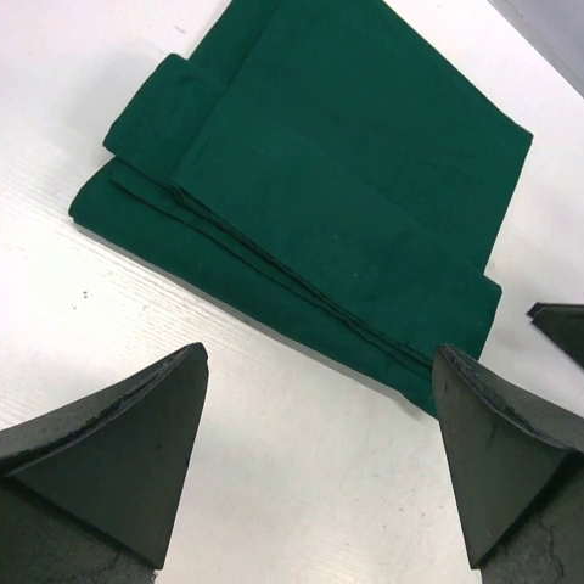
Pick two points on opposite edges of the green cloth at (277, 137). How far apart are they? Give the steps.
True span ≈ 33.0 cm
Opposite edges: (154, 72), (489, 251)
Span in the image = sqrt((489 - 154)^2 + (251 - 72)^2) = 380 px
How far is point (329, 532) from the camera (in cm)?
37.9
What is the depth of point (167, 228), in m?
0.32
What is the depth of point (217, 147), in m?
0.34
